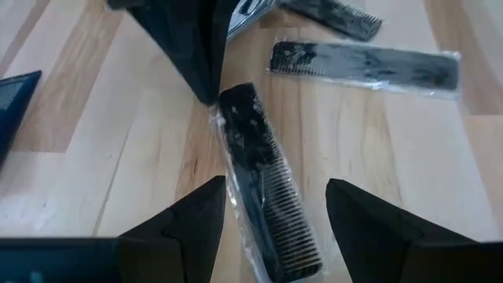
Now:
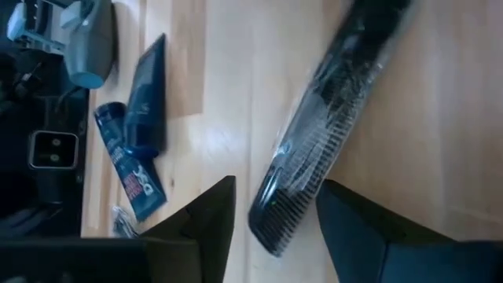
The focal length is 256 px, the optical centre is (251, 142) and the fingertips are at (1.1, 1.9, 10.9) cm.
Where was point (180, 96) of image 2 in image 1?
[40, 130]
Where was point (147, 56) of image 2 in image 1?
[9, 83]
